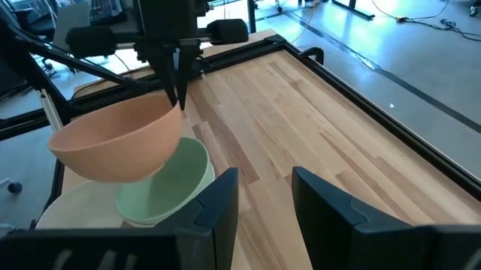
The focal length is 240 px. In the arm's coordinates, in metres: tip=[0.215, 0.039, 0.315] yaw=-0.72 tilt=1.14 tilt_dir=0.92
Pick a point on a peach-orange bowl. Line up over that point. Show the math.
Peach-orange bowl: pixel (117, 142)
Going straight down, the gripper lands: below the picture
Error right in the picture ≈ -0.149 m
Error up in the picture ≈ 0.100 m
Picture right, in the arm's axes = (cos(yaw), sin(yaw)) = (cos(-0.72), sin(-0.72)) = (0.752, -0.659)
Picture up, in the arm's axes = (-sin(yaw), cos(yaw)) = (0.659, 0.752)
Move = error right · picture right + error up · picture up = -0.149 · (0.752, -0.659) + 0.100 · (0.659, 0.752) = (-0.046, 0.173) m
New position = tip + move = (0.215, 0.039) + (-0.046, 0.173) = (0.169, 0.212) m
Distance to move = √((-0.046)² + 0.173²) = 0.179 m
Lined up to begin with (within 0.02 m)? 0.179 ≥ 0.02, so no
